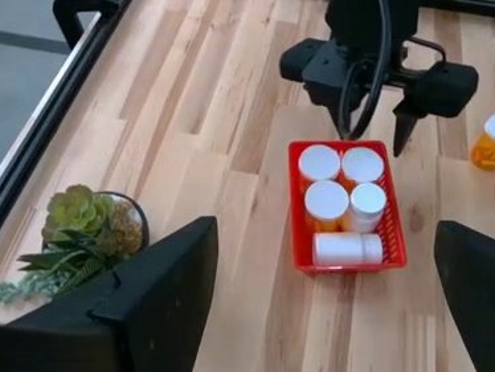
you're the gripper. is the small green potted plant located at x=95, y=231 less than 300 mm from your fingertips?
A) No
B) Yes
A)
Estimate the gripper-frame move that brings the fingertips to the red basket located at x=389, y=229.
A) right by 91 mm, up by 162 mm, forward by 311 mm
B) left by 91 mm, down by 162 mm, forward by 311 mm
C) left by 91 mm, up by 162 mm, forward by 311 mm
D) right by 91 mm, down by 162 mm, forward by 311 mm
D)
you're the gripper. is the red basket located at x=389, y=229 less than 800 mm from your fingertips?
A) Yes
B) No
A)
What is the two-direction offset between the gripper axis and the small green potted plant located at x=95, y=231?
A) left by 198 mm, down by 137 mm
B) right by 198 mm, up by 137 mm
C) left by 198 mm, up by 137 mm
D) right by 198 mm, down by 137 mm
A)
